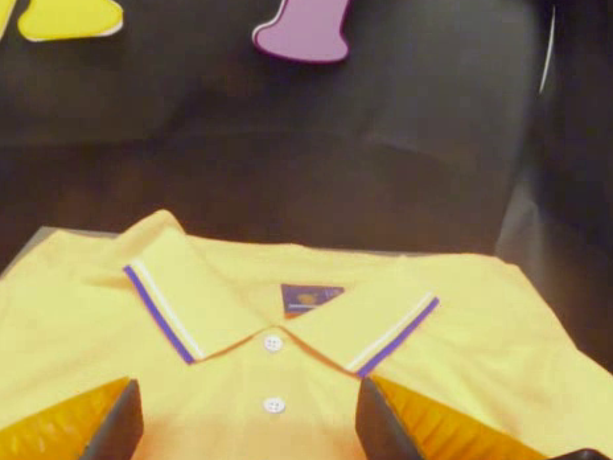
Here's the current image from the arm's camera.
**Estimate the distance from the camera to the small dark label near [311, 298]. Report lengths in mm. Tell me briefly.**
The small dark label near [311, 298] sits 231mm from the camera.

**Which has the larger depth value, point [161, 109] or point [453, 308]? Answer in a sentence.**
Of point [161, 109] and point [453, 308], the one sitting further away is point [161, 109].

**What's the 3D distance the small dark label near [311, 298] to point [608, 333]? Report lengths in mm. Answer in a sentence.**
The Euclidean distance from the small dark label near [311, 298] to point [608, 333] measures 445mm.

**What's the depth to point [377, 432]? Report lengths in mm. Tell me briefly.**
Looking through the camera, point [377, 432] is about 125mm away.

**Find the depth of point [62, 94]. Report lengths in mm. Answer in a sentence.**
From where the picture was taken, point [62, 94] is about 501mm away.

**Which sits further from the lens, point [338, 405] or point [136, 436]? Answer in a sentence.**
As for point [136, 436] and point [338, 405], the farther away is point [338, 405].

